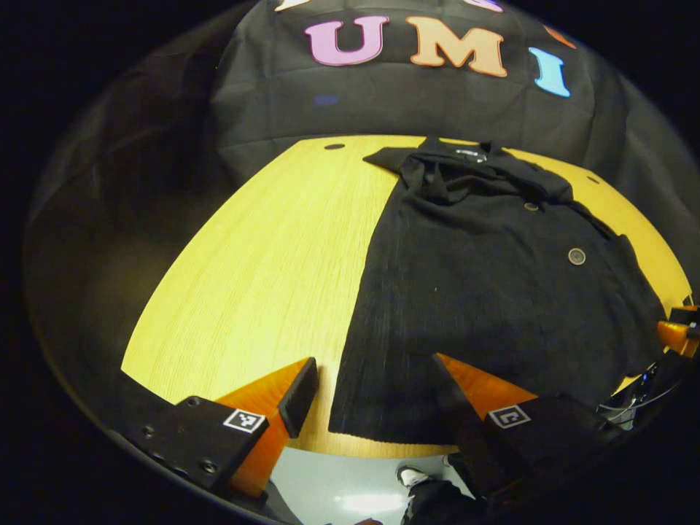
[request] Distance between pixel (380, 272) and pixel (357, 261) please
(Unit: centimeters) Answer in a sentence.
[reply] distance from pixel (380, 272) to pixel (357, 261) is roughly 2.6 cm
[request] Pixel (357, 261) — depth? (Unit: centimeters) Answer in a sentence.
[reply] From the viewpoint of this photo, pixel (357, 261) is 20.9 cm away.
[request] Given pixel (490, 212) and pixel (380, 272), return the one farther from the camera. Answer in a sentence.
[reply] Between pixel (490, 212) and pixel (380, 272), the greater distance from the camera belongs to pixel (490, 212).
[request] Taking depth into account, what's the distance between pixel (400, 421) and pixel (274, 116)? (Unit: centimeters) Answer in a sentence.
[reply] The 3D distance between pixel (400, 421) and pixel (274, 116) comes to 97.3 cm.
